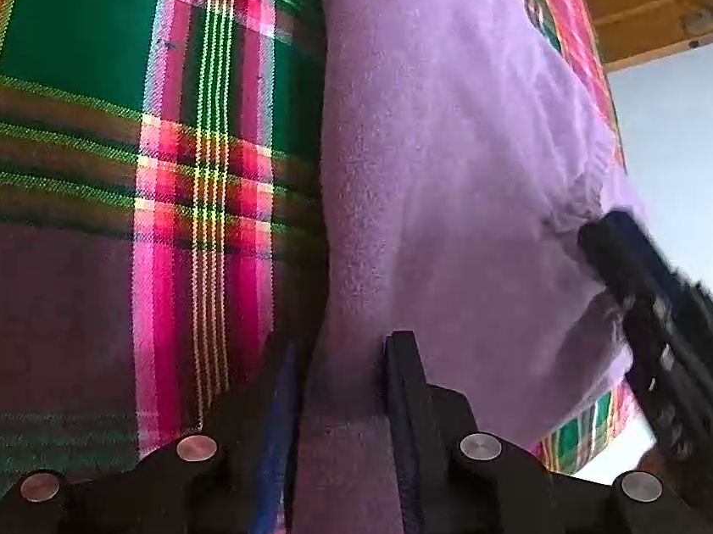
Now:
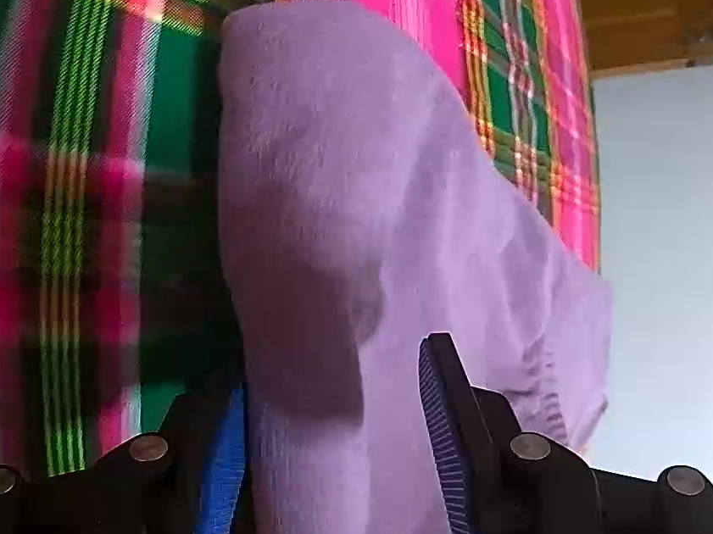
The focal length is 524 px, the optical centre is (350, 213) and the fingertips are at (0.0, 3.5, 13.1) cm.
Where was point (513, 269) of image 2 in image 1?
[547, 98]
